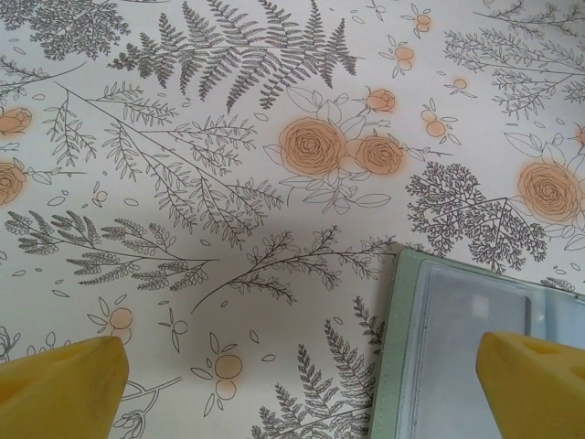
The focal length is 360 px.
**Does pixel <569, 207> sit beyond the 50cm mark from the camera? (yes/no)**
No.

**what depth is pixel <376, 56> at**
24.0cm.

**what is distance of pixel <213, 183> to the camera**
20.1cm.

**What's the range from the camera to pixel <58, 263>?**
18.0cm.

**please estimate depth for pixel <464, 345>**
17.3cm.

